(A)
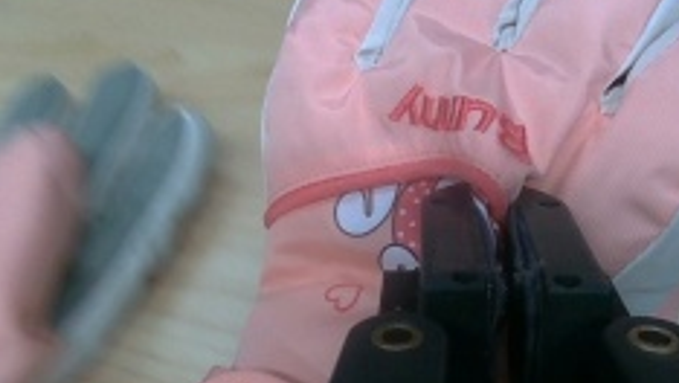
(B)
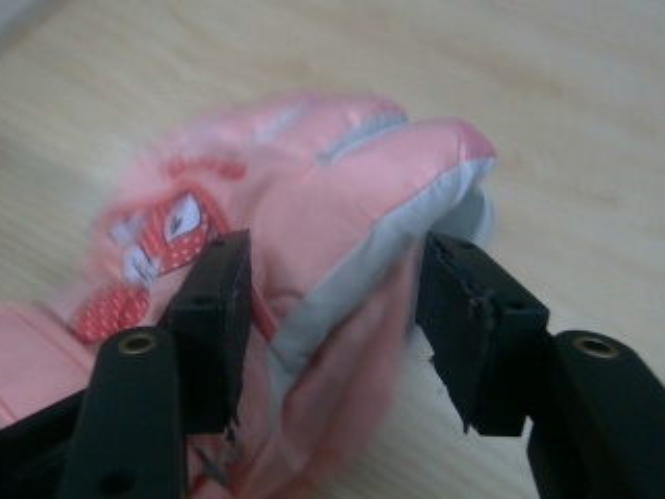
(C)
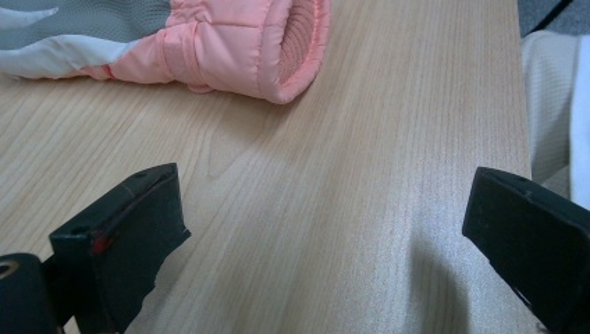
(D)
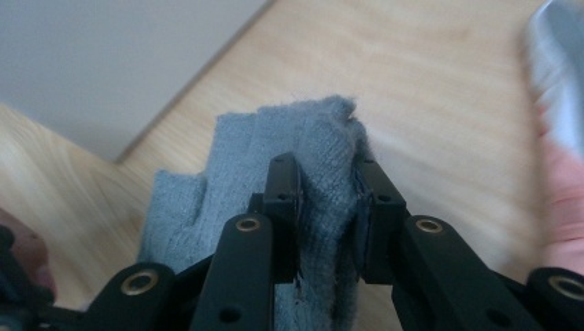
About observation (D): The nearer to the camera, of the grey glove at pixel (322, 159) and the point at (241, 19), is the grey glove at pixel (322, 159).
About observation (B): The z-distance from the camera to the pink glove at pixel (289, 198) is 4.3 in.
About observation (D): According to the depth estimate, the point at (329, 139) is 3.5 in from the camera.
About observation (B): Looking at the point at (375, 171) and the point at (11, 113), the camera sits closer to the point at (375, 171).
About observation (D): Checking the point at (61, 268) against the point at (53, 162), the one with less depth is the point at (61, 268).
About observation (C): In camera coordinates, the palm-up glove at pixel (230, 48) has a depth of 5.0 in.
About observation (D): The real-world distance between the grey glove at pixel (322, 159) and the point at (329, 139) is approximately 0.3 in.
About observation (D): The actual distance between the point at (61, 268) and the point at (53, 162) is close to 3.5 in.
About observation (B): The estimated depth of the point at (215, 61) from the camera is 9.6 in.
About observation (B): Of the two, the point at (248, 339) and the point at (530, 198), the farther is the point at (530, 198).
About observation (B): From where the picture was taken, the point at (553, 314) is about 8.1 in away.
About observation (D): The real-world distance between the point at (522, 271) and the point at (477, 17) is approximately 6.5 in.
